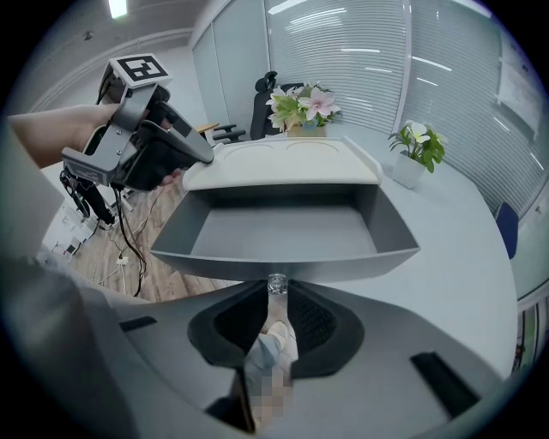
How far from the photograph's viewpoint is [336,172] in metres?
0.131

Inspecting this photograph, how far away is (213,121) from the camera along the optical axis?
86.76 inches

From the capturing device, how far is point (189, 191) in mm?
152

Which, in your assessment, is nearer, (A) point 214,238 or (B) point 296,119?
(A) point 214,238

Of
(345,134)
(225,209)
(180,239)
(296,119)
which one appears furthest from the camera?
(345,134)

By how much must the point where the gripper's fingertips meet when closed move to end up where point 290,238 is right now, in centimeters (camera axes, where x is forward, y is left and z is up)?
(4.8, -2.3, 2.8)

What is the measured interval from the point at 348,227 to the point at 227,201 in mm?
188

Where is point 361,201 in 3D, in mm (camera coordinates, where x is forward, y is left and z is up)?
(164, -119, 23)

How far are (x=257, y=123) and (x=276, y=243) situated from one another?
1.271m

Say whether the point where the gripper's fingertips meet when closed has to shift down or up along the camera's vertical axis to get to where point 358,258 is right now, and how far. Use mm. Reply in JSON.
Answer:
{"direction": "up", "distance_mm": 19}

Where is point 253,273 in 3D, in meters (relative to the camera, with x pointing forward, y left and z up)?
(0.112, 0.022, -0.051)

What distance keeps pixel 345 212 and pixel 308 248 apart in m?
0.080

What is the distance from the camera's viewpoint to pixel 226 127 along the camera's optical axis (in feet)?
3.825

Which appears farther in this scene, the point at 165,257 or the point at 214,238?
the point at 214,238

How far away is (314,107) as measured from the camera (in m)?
0.215

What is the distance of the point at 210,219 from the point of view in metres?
0.187

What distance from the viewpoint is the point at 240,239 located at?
16.0cm

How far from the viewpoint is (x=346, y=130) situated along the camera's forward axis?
22.56 inches

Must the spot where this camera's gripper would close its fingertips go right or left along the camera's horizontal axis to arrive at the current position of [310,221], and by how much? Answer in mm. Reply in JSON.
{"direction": "right", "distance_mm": 51}

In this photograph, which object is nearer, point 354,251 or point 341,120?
point 354,251

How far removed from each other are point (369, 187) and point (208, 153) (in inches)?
8.81

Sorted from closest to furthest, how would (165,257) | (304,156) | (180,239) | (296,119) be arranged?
(165,257), (180,239), (304,156), (296,119)

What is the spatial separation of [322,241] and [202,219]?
6.74 inches

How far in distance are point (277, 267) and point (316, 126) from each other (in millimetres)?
347

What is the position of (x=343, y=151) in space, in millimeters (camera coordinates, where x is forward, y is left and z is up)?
(171, -100, 101)

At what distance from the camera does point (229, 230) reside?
0.562 feet

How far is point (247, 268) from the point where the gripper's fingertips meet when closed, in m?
0.021
